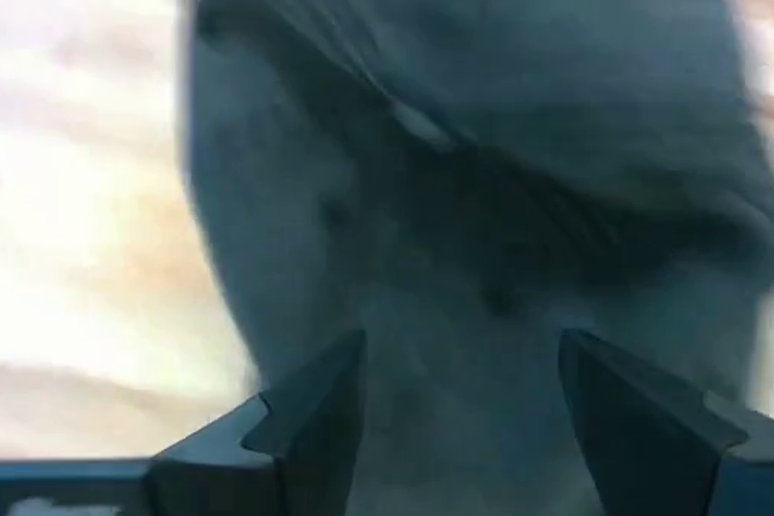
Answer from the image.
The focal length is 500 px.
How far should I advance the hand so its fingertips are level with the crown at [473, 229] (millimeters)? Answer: 122 mm
